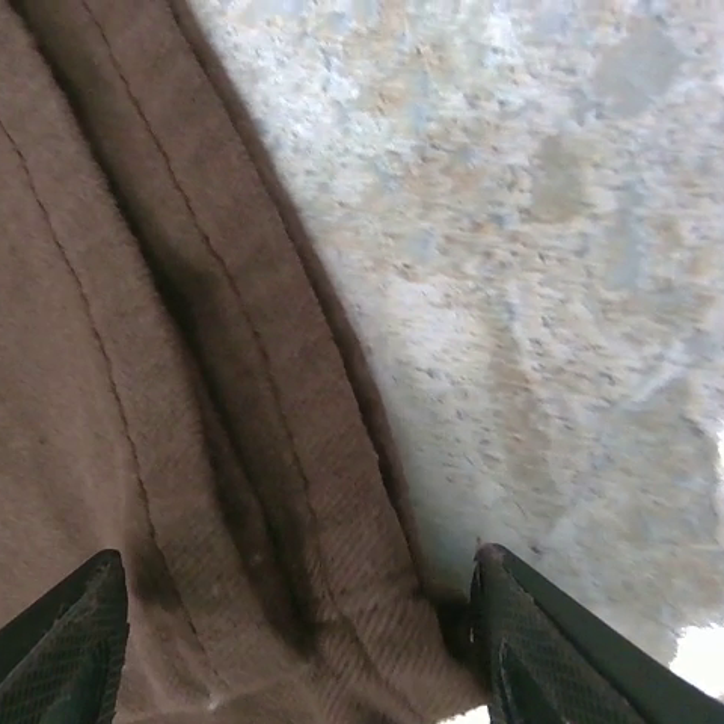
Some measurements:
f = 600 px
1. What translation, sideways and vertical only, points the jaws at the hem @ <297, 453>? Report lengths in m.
Left 0.000m, then up 0.019m
